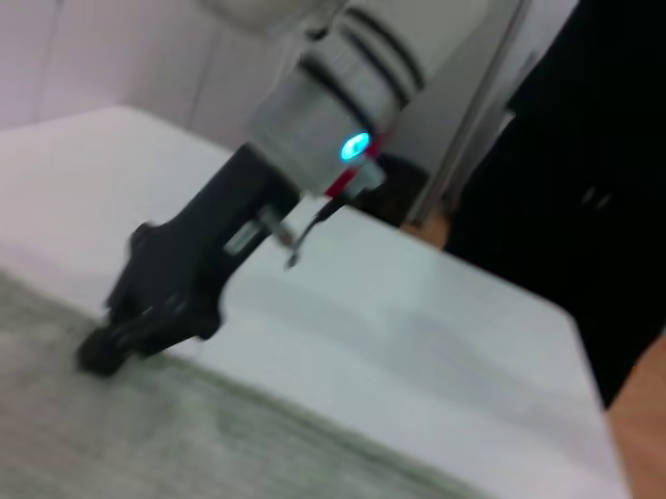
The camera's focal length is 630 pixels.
[request] whats closer to the camera the spot at pixel (134, 140) or the spot at pixel (270, 260)
[reply] spot at pixel (270, 260)
[request] How far back from the lens is the spot at pixel (432, 117)? [metres]
[reply] 2.922
[request] Judge whether the spot at pixel (441, 176) lies more than 5 metres away from the camera. Answer yes or no.
[reply] no
[request] distance from the spot at pixel (138, 161) to the spot at pixel (94, 336)? [metres]
[reply] 0.331
[request] I need to know: is the spot at pixel (94, 336) nearer the camera than the spot at pixel (138, 161) is? Answer yes or no.
[reply] yes
[request] How far off is the spot at pixel (114, 361) from whoever took this picture? [metres]
[reply] 0.337
